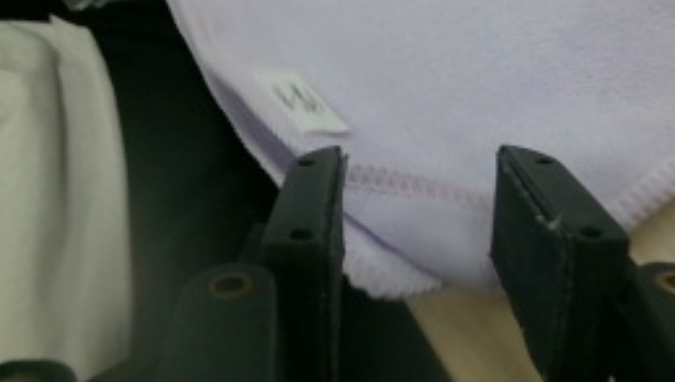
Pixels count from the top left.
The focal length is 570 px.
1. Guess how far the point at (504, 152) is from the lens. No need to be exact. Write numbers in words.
ten centimetres
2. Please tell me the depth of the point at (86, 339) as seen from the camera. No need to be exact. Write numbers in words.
twenty-two centimetres
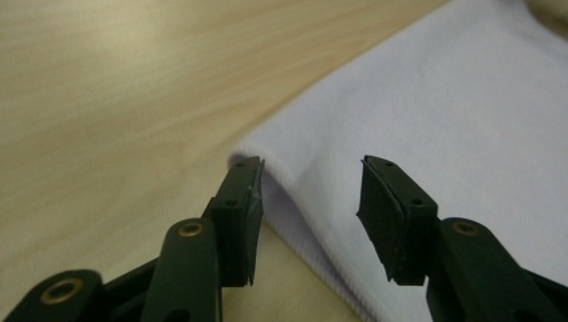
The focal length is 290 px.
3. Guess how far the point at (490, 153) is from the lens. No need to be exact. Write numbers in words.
twenty centimetres
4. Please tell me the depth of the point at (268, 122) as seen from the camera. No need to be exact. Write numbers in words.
sixteen centimetres
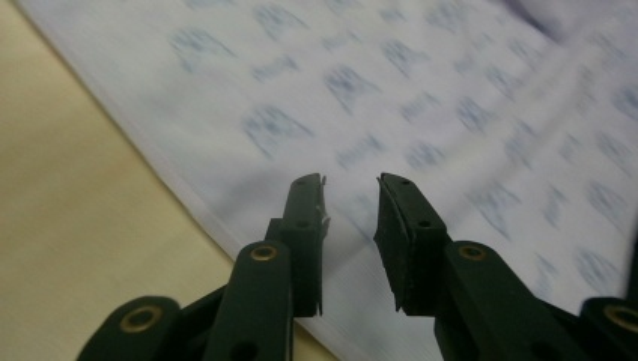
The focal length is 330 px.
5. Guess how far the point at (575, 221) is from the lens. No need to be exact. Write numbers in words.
twenty centimetres
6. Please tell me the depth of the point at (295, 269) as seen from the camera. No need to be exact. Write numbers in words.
eight centimetres
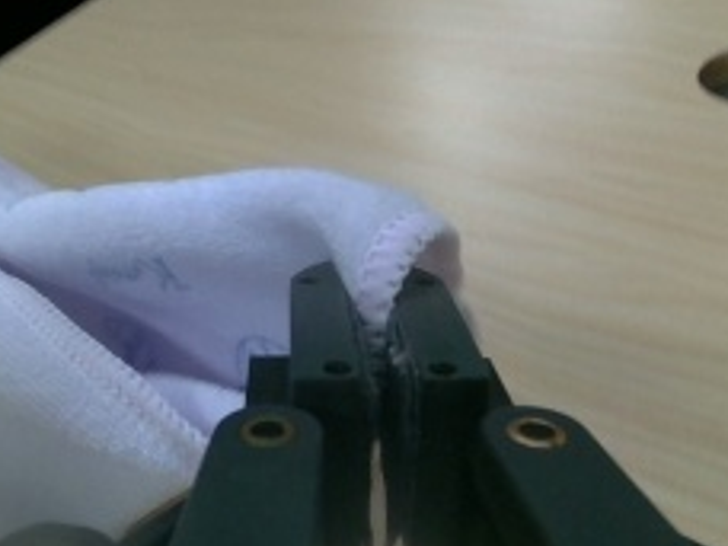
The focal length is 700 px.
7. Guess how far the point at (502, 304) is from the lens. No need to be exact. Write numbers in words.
twenty-seven centimetres
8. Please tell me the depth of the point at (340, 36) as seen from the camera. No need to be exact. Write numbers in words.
forty-six centimetres
